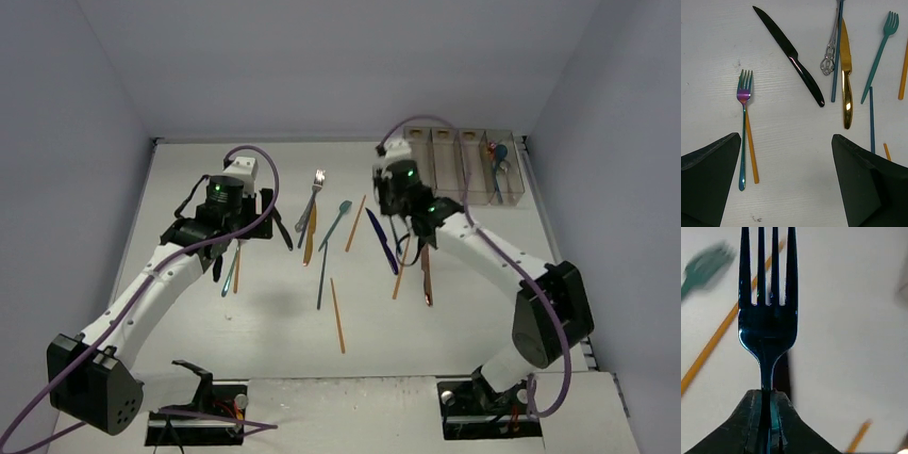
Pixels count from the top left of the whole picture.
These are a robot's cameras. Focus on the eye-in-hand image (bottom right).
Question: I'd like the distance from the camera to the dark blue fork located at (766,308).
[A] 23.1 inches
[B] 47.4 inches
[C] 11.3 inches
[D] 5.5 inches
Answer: [D]

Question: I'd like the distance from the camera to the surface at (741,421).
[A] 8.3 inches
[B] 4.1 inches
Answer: [B]

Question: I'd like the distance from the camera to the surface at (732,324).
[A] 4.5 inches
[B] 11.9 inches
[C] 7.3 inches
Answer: [B]

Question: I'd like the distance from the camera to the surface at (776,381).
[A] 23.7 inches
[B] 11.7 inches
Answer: [B]

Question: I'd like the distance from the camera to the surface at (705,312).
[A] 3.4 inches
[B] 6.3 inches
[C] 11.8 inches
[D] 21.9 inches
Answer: [C]

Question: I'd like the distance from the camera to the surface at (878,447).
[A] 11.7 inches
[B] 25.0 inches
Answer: [A]

